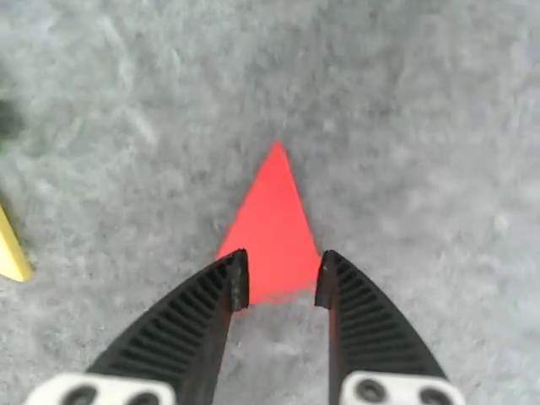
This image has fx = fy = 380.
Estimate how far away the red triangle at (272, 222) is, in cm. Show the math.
True size ≈ 3.8 cm
Opposite edges: (224, 238), (304, 212)
Apparent size = √((304 − 224)² + (238 − 212)²) = 84 px
Distance from the camera = focal length × true size ÷ apparent size = 380 × 3.8 ÷ 84 = 17.2 cm
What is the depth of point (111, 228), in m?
0.17
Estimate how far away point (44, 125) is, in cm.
16.0
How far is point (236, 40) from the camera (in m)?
0.15
